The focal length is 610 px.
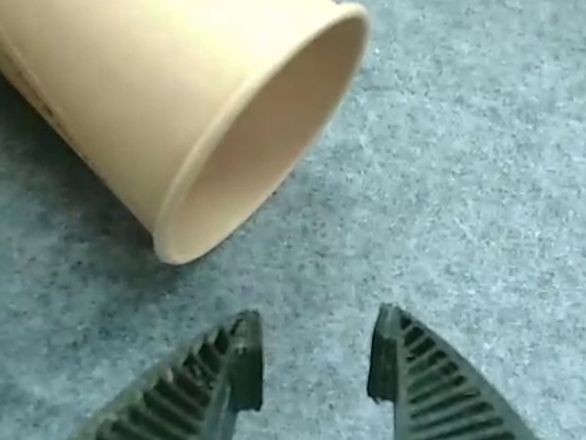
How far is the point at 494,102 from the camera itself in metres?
0.218

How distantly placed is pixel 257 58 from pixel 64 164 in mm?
88

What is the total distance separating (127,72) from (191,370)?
57 mm

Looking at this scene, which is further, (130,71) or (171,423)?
(130,71)

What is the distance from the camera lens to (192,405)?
0.100 m

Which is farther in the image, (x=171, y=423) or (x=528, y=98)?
(x=528, y=98)

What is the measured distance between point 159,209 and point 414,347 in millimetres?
56

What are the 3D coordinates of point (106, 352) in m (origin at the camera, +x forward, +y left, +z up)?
(0.160, 0.048, -0.034)

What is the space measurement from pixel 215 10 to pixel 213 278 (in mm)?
81

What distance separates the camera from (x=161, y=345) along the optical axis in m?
0.164

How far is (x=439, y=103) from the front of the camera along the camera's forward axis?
212 millimetres

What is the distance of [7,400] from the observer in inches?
5.96

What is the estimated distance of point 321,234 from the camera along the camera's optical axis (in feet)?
0.607

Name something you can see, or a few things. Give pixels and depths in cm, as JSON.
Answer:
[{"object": "lettered paper cup", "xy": [145, 50], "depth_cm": 11.5}]

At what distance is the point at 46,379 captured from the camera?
155mm

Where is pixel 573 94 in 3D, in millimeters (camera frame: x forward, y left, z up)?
(230, -106, 48)

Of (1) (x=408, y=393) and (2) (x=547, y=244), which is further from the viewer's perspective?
(2) (x=547, y=244)

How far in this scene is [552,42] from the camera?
0.773 ft
